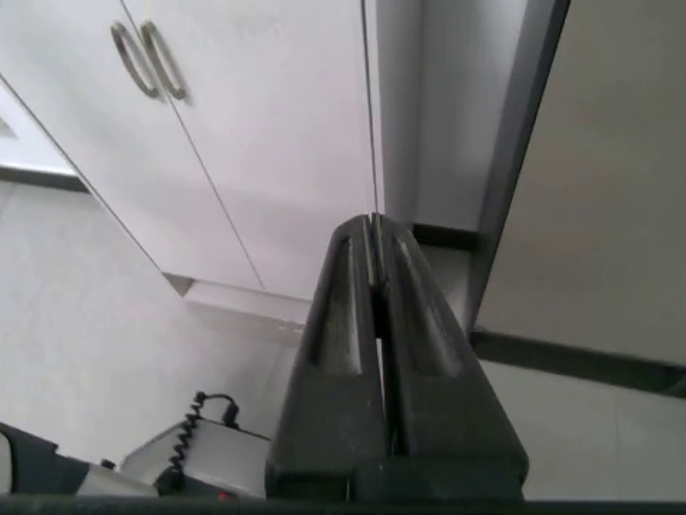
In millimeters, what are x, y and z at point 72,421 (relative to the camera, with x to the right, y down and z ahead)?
(-627, 379, 1068)

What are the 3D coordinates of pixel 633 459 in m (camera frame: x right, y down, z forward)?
(0.584, 0.407, 0.944)

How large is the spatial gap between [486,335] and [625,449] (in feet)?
1.14

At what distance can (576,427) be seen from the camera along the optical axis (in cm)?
97.3

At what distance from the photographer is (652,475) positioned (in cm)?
93.2

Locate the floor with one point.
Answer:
(40, 272)

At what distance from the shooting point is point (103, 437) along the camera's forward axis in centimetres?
104.7

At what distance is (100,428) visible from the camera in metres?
1.06

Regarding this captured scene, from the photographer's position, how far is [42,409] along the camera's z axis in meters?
1.09

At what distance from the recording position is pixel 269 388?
104.5 centimetres

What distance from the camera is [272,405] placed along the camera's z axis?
1022 millimetres

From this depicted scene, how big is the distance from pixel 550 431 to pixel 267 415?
0.60 m

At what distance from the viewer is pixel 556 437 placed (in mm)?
970
